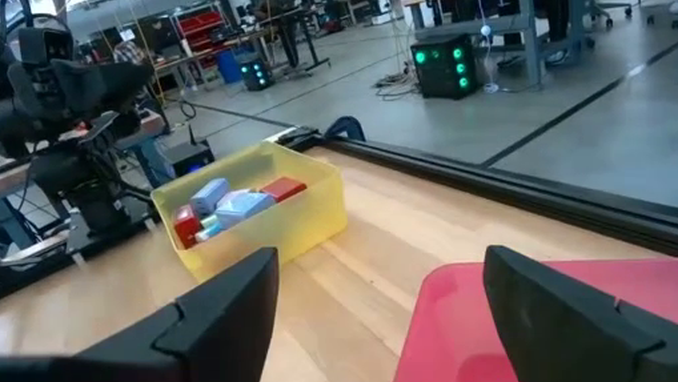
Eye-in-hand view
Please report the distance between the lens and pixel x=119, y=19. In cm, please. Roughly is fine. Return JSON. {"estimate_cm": 438}
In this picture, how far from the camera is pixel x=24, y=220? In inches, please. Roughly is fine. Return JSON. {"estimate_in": 71}
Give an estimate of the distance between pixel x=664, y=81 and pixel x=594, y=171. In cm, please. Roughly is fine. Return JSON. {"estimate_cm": 117}
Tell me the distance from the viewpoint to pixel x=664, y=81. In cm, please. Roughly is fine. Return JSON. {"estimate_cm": 261}
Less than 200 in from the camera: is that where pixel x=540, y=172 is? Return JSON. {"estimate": true}
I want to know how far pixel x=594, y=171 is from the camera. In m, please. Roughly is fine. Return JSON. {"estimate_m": 1.99}
